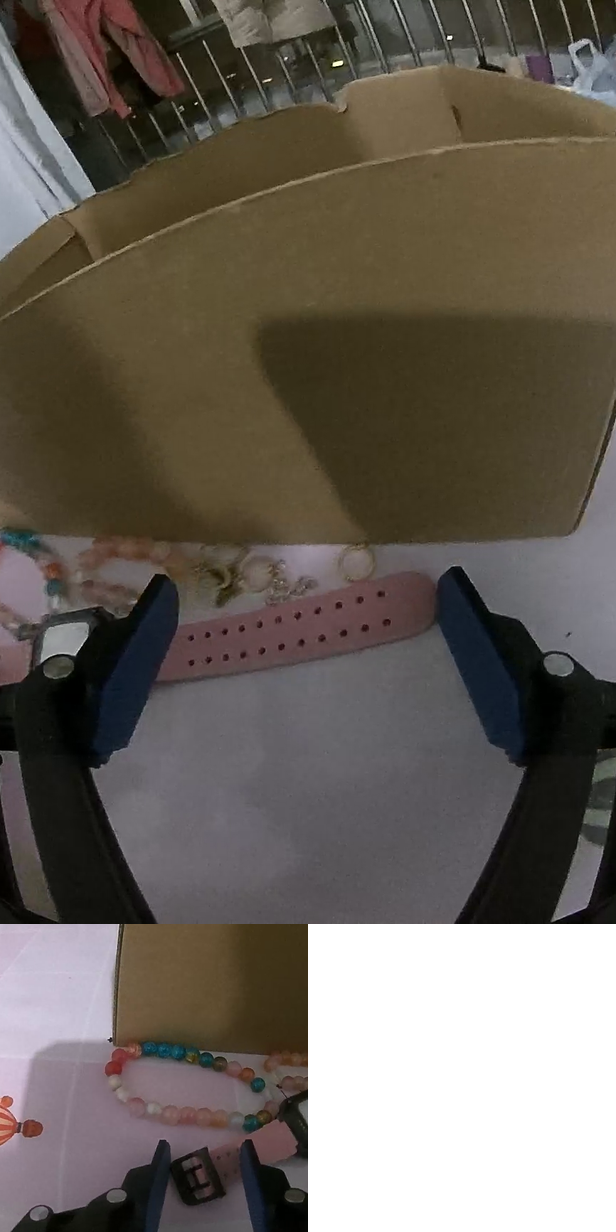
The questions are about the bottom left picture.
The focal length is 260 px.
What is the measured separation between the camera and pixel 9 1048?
15.9 cm

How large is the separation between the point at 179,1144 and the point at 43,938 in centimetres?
27.0

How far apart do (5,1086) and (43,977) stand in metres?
0.11

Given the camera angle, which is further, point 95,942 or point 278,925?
point 95,942

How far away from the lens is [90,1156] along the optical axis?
12.6cm

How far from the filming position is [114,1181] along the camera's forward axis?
12.0cm

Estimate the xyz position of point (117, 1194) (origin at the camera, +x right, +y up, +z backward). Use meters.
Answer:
(-0.013, -0.038, -0.080)

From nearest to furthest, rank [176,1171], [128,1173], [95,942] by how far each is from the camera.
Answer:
[128,1173] < [176,1171] < [95,942]

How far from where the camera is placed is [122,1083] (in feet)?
0.50

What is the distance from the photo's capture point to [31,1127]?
0.427ft

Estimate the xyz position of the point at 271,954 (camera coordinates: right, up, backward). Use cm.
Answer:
(5.7, 6.4, -11.2)

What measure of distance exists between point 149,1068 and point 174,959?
0.07 m

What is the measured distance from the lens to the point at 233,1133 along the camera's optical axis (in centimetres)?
14.0

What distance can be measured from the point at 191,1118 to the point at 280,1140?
0.170 feet

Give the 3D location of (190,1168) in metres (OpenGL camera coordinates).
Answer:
(0.016, -0.042, -0.116)

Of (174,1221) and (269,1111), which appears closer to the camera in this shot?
(174,1221)

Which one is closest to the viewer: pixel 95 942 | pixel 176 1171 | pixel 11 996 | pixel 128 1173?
pixel 128 1173

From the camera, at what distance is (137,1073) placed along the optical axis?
15.9cm

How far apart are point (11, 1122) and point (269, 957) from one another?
0.16 metres

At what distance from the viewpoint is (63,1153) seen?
0.12 metres

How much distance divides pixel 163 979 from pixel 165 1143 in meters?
0.08

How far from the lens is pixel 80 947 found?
0.24 m
